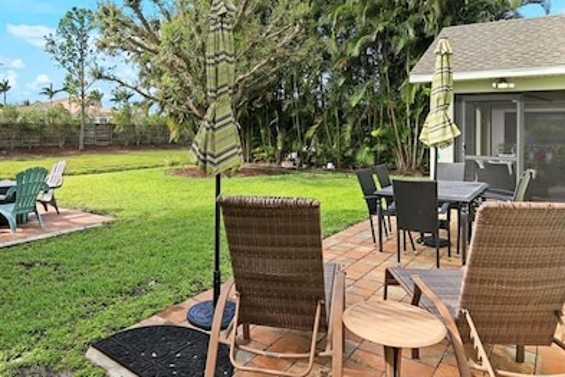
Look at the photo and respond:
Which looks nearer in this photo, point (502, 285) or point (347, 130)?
point (502, 285)

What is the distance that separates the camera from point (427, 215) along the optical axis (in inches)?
217

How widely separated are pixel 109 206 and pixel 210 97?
6.89 metres

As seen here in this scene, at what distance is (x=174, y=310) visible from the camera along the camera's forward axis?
423 cm

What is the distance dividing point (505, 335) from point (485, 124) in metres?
8.43

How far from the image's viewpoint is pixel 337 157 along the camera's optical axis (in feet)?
57.9

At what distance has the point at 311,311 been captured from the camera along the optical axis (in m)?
2.97

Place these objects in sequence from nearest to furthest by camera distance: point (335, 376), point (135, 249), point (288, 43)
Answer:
1. point (335, 376)
2. point (135, 249)
3. point (288, 43)

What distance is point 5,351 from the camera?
3422 millimetres

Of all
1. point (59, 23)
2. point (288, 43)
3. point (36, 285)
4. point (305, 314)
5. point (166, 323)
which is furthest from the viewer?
point (59, 23)

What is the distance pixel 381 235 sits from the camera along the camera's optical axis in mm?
6603

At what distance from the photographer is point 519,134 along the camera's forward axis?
9.81 m

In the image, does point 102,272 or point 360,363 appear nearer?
point 360,363

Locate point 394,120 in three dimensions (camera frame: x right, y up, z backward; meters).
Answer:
(3.92, 2.47, -15.97)

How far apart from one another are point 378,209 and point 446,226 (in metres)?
1.51

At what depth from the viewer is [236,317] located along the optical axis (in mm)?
3047

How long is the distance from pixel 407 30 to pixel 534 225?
1358cm

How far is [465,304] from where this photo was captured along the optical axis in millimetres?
2787

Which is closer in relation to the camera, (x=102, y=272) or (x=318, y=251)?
(x=318, y=251)

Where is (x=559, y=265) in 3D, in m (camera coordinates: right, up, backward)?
(1.57, -0.42, -2.74)

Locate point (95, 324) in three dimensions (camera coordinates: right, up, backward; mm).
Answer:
(-1638, -1172, -3896)

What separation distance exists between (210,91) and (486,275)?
7.73ft

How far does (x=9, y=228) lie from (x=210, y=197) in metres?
4.59
